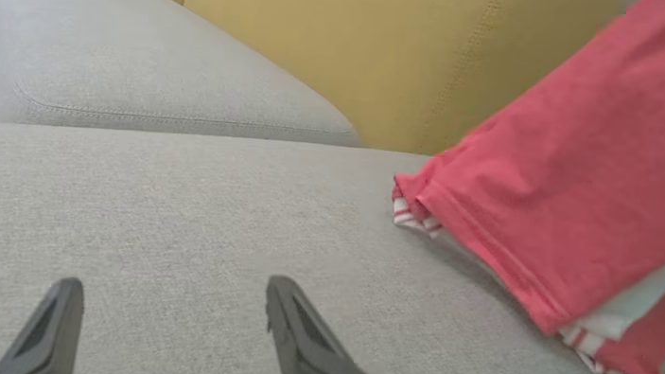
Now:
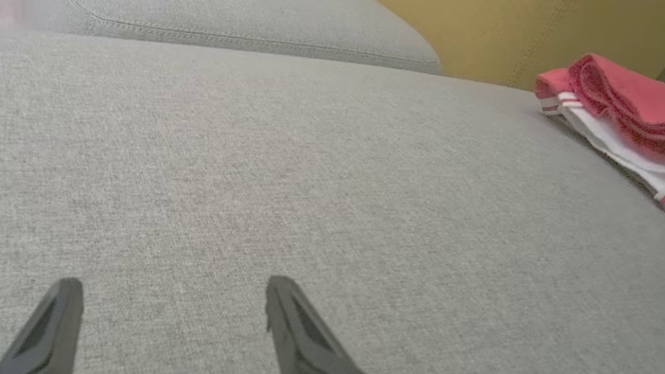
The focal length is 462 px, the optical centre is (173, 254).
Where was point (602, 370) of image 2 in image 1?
out of view
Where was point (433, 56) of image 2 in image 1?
[348, 127]
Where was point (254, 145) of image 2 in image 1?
[149, 222]
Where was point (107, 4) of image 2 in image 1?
[47, 92]
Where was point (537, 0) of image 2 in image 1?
[430, 77]
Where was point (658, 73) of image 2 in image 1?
hidden
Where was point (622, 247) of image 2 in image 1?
[474, 294]
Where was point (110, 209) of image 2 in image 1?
[10, 284]
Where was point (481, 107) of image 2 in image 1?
[369, 176]
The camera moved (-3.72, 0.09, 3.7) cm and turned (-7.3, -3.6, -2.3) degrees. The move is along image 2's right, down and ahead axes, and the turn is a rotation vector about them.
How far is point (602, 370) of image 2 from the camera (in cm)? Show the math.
Match in image 1: out of view, so can't triangulate
Depth ≈ 17.8 cm
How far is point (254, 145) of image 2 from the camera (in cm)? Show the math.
Match in image 1: (149, 222)
Lens distortion: small
Corrected for the turn = (149, 222) rotated by (7.3, 3.6, 2.3) degrees = (180, 162)
Shift in x = 180 - 254 = -74 px
Pixels from centre = 180 - 173 = 7 px
Depth = (focal length * move right - pixels from centre * move ahead) / shift = (462 * (-3.72) - 7 * 3.7) / (-74) = (-1718.64 - 25.9) / (-74) = -1744.54 / (-74) = 23.6 cm
